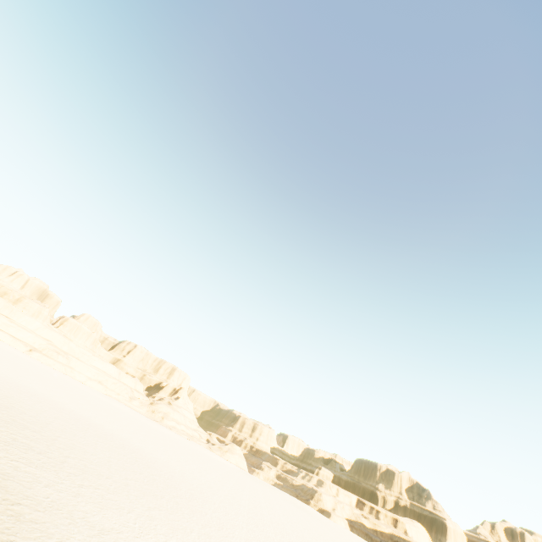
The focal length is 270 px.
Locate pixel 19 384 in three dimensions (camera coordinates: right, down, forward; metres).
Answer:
(-24.84, 11.23, 26.72)

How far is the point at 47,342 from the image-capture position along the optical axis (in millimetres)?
75000

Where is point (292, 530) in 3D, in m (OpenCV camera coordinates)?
(2.33, 28.05, 29.28)

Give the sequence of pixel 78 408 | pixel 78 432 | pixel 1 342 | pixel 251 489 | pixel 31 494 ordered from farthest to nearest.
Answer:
pixel 1 342
pixel 251 489
pixel 78 408
pixel 78 432
pixel 31 494

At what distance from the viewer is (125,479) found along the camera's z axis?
1591cm

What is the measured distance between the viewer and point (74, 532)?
8.35 m

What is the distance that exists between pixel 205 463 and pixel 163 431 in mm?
24845

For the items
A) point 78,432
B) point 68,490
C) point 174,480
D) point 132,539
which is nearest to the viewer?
point 132,539

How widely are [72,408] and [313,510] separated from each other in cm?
6662

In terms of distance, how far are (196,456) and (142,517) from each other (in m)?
47.4

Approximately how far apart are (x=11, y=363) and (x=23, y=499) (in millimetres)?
43135

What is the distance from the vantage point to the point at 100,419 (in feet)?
108

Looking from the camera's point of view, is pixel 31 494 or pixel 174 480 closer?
pixel 31 494

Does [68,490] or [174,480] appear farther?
[174,480]

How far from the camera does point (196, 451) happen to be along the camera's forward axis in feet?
204

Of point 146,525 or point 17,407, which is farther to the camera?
point 17,407

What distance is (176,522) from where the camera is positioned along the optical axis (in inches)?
535

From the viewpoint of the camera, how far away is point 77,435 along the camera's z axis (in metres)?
19.8

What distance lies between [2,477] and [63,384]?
176 ft

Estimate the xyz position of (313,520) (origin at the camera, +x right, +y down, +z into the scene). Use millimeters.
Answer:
(8369, 48805, 53031)

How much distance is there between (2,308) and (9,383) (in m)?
66.9

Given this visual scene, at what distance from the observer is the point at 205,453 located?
232ft

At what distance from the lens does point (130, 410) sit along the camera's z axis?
71.1 meters
